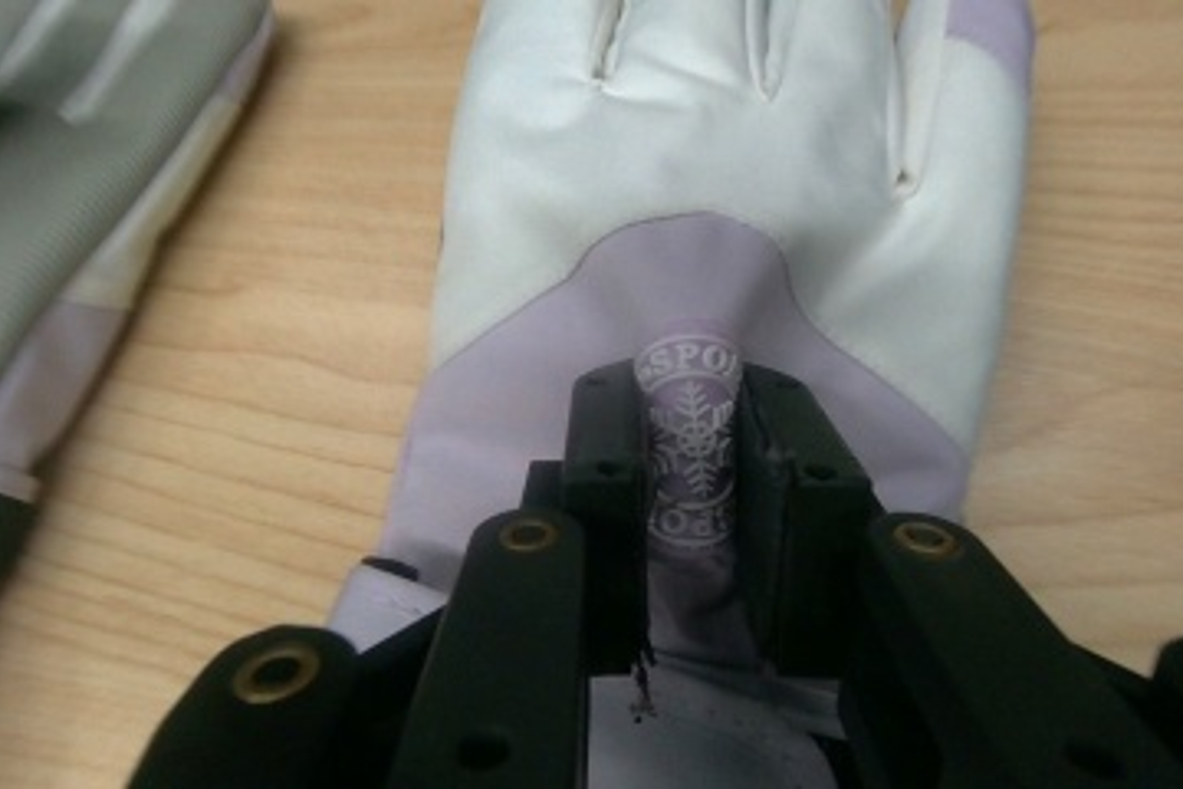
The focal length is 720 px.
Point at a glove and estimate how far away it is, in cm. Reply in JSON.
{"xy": [737, 166], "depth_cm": 9.9}
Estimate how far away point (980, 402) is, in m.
0.109
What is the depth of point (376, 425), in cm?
15.5
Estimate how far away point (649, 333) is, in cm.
10.0
